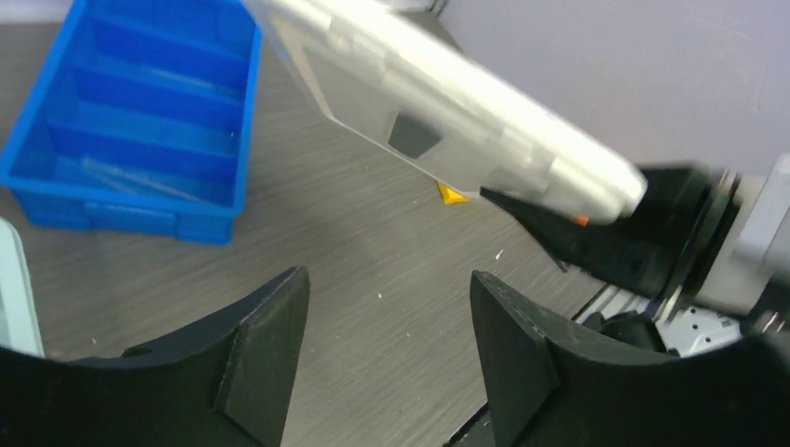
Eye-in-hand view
To be level with the blue bin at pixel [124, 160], the gripper must still advance 262 mm.
The fingertips would draw level with the lid at pixel [390, 83] after a forward move of 81 mm.
The lateral correction needed for the blue bin is to the left.
